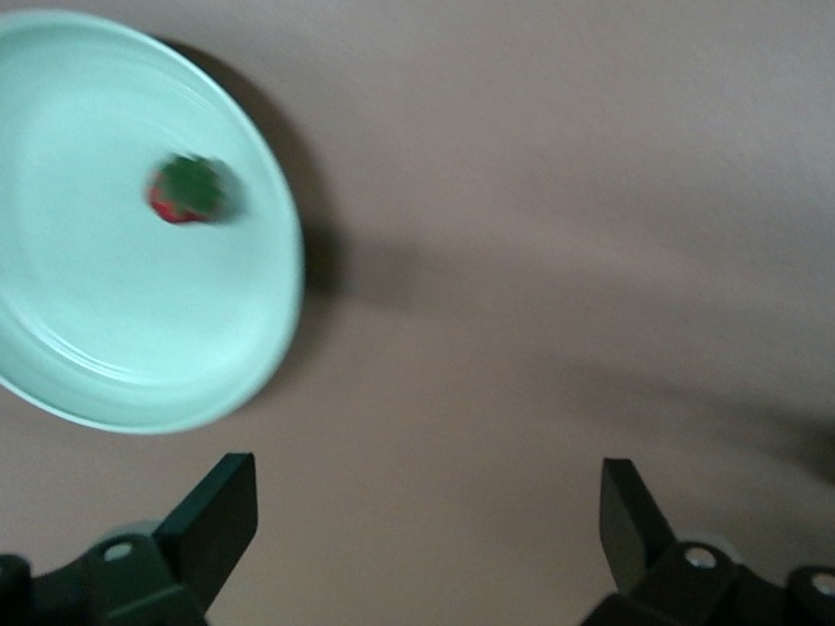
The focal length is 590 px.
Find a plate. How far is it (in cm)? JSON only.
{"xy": [126, 322], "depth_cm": 30.4}
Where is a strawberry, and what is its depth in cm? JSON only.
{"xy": [183, 194], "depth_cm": 25.7}
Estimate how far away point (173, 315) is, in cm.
29.9
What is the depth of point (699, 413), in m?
0.293
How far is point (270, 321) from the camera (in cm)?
28.6
